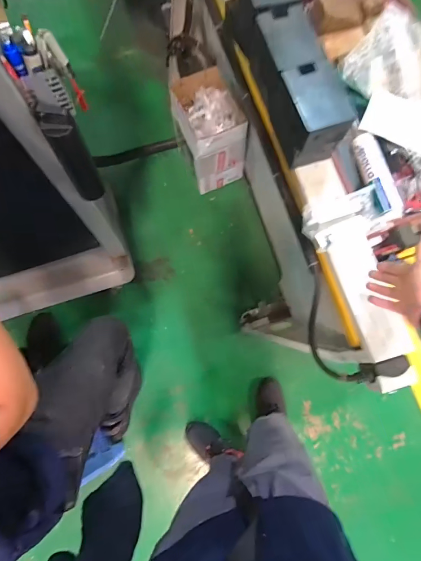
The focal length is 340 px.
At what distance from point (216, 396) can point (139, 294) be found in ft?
1.75

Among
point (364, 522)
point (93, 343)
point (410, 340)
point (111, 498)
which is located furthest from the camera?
point (364, 522)

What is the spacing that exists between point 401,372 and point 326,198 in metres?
0.39

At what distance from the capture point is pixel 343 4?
32.61 inches

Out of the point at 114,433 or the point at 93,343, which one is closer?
the point at 93,343

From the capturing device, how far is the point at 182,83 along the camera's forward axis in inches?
50.66

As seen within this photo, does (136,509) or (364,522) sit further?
(364,522)

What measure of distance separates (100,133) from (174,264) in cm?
85.5

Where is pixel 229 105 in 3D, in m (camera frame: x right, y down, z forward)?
(0.074, -0.666, 1.282)

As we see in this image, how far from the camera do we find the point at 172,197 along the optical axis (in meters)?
1.52

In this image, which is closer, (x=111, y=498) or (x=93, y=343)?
(x=111, y=498)

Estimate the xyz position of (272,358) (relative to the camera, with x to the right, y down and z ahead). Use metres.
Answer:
(0.250, 0.314, 1.355)

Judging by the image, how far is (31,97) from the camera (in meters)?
0.64

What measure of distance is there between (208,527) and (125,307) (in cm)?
102.6

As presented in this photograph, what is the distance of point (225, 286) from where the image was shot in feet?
4.86

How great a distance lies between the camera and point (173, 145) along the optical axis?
1569mm

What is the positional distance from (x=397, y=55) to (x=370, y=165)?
26.7cm

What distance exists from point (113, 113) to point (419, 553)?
2.23m

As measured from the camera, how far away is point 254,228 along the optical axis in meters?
1.48

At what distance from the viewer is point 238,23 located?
2.630 feet

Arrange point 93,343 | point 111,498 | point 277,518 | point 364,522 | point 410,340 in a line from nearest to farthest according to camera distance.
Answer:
point 277,518 → point 410,340 → point 111,498 → point 93,343 → point 364,522

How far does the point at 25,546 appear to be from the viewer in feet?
2.03

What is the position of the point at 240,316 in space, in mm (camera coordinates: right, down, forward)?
(126, 153, 1441)
